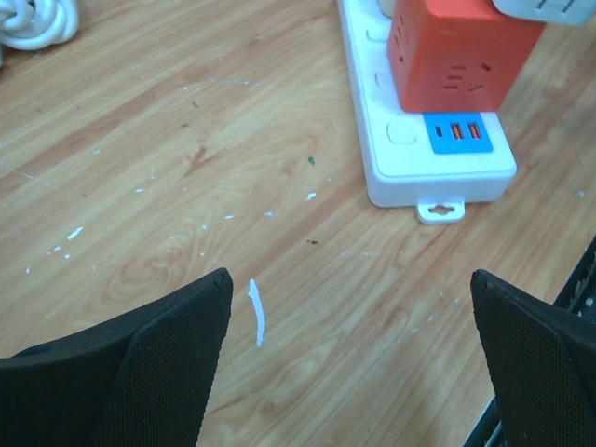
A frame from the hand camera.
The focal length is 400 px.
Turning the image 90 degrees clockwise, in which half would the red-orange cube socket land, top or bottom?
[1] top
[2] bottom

[2] bottom

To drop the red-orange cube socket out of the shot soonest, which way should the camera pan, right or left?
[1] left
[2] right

[1] left

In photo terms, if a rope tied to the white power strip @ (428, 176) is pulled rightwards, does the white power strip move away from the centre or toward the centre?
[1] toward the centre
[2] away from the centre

[2] away from the centre

